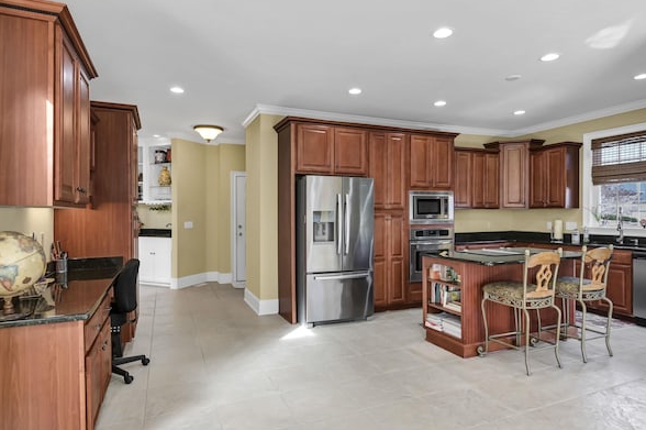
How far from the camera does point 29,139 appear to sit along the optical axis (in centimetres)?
189

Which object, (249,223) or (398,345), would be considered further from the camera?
(249,223)

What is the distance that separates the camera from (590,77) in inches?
157

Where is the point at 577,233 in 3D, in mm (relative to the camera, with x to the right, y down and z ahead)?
(3660, 269, 5545)

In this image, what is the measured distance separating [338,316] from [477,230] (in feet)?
10.6

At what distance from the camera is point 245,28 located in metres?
2.91

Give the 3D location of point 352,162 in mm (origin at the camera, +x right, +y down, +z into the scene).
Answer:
(373, -676, 4949)

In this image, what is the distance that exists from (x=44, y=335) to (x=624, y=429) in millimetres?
3287

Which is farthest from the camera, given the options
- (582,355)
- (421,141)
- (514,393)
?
(421,141)

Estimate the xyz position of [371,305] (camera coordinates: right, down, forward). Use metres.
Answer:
(0.62, 1.14, 4.84)

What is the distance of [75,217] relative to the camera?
11.9ft

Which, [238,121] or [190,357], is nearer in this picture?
[190,357]

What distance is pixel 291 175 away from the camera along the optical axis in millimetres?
4638

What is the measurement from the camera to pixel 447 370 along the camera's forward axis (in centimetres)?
325

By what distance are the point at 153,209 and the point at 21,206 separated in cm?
586

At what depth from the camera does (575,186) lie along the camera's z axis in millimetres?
5645

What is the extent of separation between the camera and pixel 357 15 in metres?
2.75

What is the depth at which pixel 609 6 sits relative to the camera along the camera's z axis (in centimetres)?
263

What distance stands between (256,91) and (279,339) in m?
2.75

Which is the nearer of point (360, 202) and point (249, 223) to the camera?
point (360, 202)

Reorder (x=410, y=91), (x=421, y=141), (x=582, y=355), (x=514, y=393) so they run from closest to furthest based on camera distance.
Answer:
(x=514, y=393) → (x=582, y=355) → (x=410, y=91) → (x=421, y=141)

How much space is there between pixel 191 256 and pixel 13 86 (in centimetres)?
545

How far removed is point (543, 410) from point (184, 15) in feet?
12.0
